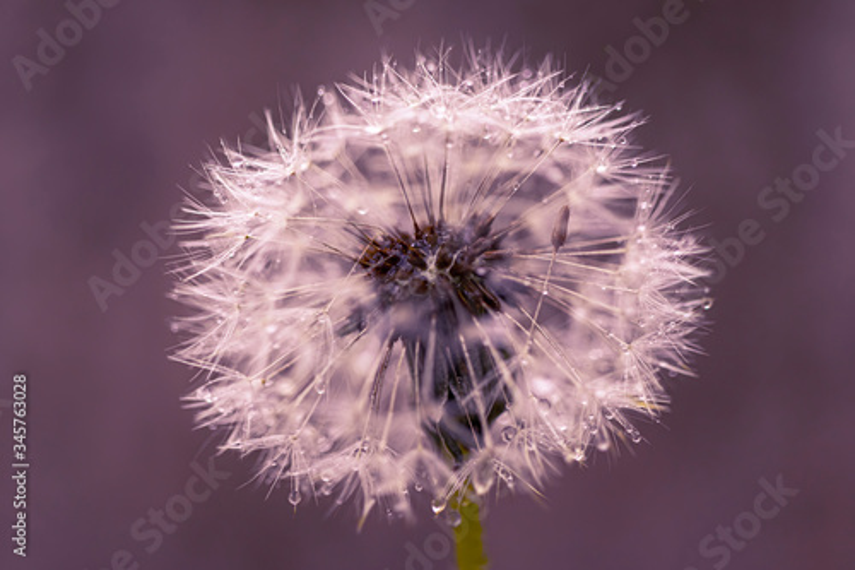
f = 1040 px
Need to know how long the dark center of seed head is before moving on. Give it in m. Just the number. 0.01
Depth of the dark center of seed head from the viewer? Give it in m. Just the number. 0.08
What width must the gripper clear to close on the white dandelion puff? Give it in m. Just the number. 0.05
